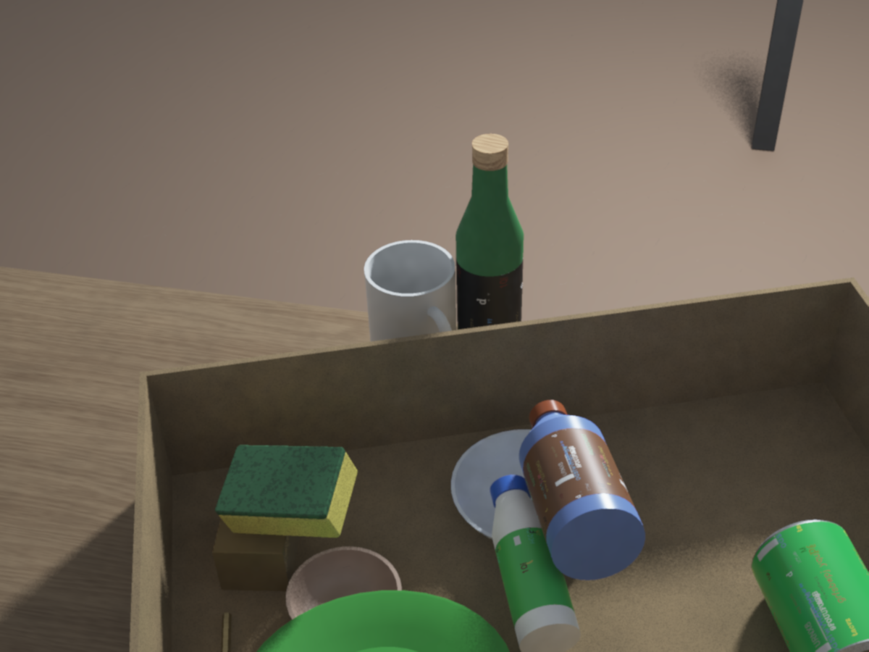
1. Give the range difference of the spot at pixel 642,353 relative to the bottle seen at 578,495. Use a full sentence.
The range offset of the spot at pixel 642,353 beyond the bottle seen at 578,495 is 190 mm.
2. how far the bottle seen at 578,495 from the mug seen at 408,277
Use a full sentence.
Measured in 3D, the distance from the bottle seen at 578,495 to the mug seen at 408,277 is 344 mm.
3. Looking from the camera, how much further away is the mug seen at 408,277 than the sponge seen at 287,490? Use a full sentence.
The range offset of the mug seen at 408,277 beyond the sponge seen at 287,490 is 231 mm.
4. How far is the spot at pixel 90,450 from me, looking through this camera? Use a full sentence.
The camera sees the spot at pixel 90,450 at a depth of 1011 mm.
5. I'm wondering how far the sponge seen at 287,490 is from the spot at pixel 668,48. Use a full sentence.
A straight line from the spot at pixel 668,48 to the sponge seen at 287,490 would be 2742 mm long.
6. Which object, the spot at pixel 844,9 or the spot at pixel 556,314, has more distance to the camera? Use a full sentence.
Of the spot at pixel 844,9 and the spot at pixel 556,314, the one sitting further away is the spot at pixel 844,9.
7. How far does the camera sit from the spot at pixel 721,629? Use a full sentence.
The camera depth at the spot at pixel 721,629 is 850 mm.
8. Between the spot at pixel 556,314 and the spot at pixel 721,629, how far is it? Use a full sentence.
The distance separating the spot at pixel 721,629 and the spot at pixel 556,314 is roughly 1588 mm.
